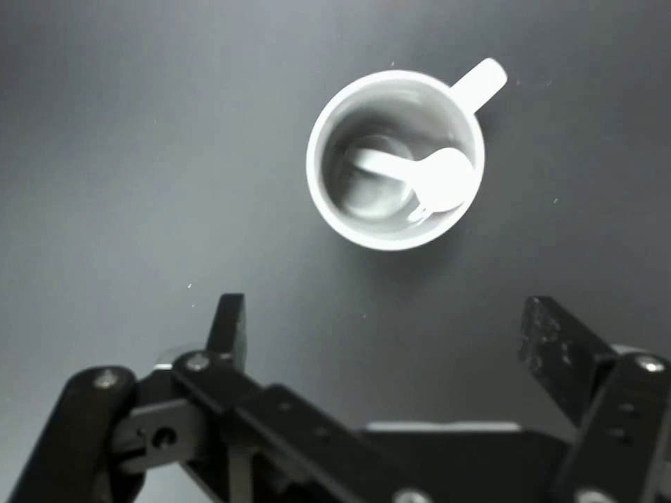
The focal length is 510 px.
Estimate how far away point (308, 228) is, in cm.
38.4
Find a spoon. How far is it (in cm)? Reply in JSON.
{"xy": [444, 181], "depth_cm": 25.7}
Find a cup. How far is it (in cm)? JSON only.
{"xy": [388, 242], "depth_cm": 25.4}
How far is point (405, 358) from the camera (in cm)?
38.8
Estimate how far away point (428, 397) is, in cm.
39.0
